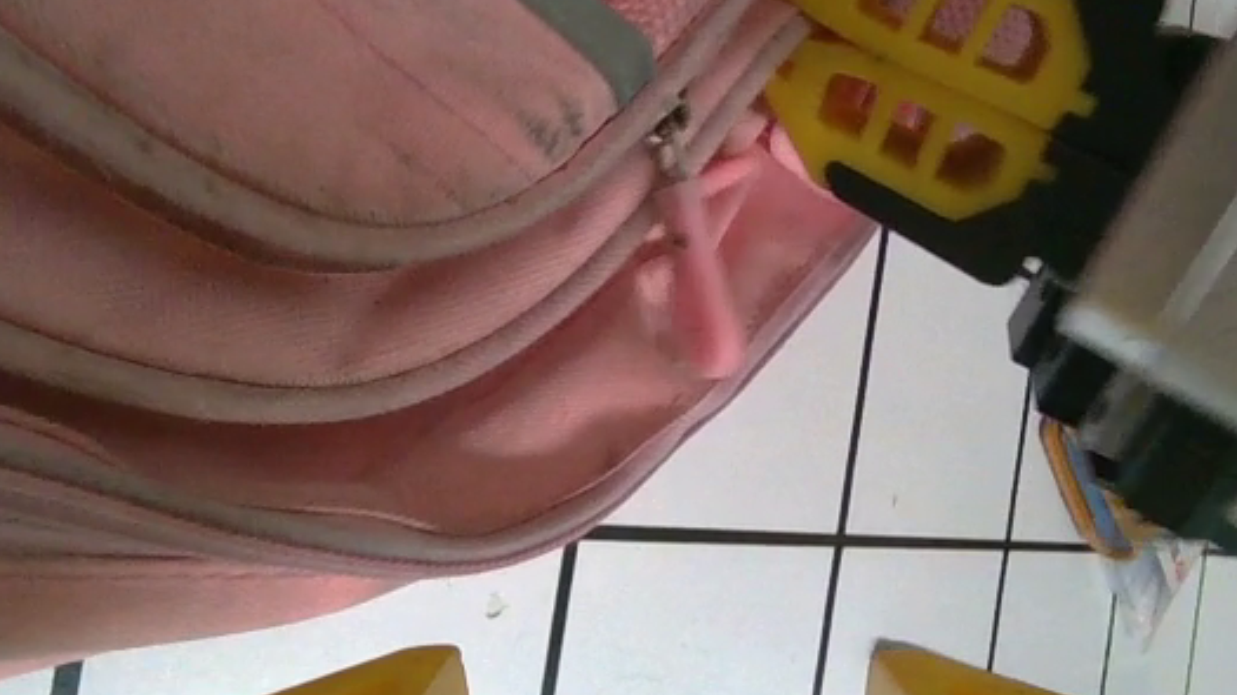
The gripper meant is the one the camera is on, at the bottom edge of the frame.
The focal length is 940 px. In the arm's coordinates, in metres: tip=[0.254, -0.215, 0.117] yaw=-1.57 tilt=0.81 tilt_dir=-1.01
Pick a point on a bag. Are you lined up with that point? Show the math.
Bag: at (352, 213)
Spot straight below the gripper: (403, 567)
Error right in the image ~ -0.013 m
Error up in the image ~ 0.050 m
Image right, in the arm's axes = (cos(yaw), sin(yaw)) = (cos(-1.57), sin(-1.57)) = (0.001, -1.000)
Image up, in the arm's axes = (-sin(yaw), cos(yaw)) = (1.000, 0.001)
Move = error right * image right + error up * image up = -0.013 * (0.001, -1.000) + 0.050 * (1.000, 0.001) = (0.050, 0.013) m
New position = tip + move = (0.254, -0.215) + (0.050, 0.013) = (0.304, -0.202) m
Distance to move = sqrt(0.050**2 + 0.013**2) = 0.052 m
Lined up (within 0.02 m)? 0.052 >= 0.02, so no
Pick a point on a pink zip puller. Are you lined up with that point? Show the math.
Pink zip puller: at (712, 319)
Spot straight below the gripper: (403, 567)
Error right in the image ~ 0.045 m
Error up in the image ~ 0.036 m
Image right, in the arm's axes = (cos(yaw), sin(yaw)) = (cos(-1.57), sin(-1.57)) = (0.001, -1.000)
Image up, in the arm's axes = (-sin(yaw), cos(yaw)) = (1.000, 0.001)
Move = error right * image right + error up * image up = 0.045 * (0.001, -1.000) + 0.036 * (1.000, 0.001) = (0.036, -0.045) m
New position = tip + move = (0.254, -0.215) + (0.036, -0.045) = (0.290, -0.260) m
Distance to move = sqrt(0.036**2 + (-0.045)**2) = 0.058 m
Lined up (within 0.02 m)? 0.058 >= 0.02, so no
